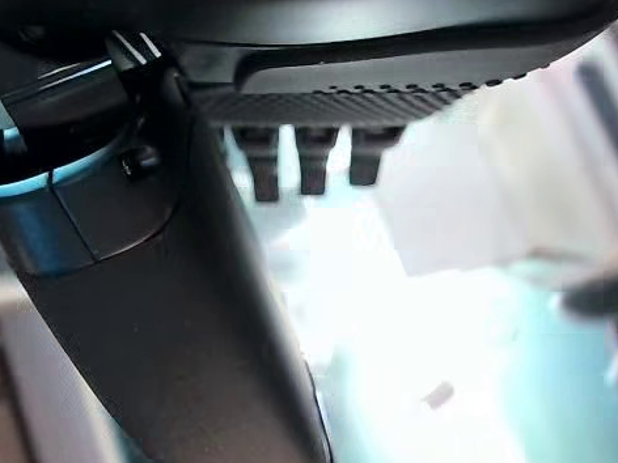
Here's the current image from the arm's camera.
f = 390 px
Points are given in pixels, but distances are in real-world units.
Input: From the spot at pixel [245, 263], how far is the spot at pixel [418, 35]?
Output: I get 4.5cm.
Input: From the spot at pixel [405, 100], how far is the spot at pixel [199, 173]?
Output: I get 4.4cm.
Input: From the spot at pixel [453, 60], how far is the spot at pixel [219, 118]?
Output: I get 4.7cm.
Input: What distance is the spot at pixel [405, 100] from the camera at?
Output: Close to 8.1cm.
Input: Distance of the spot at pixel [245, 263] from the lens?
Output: 7.0cm or so.
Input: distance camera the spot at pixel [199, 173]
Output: 6.3cm.
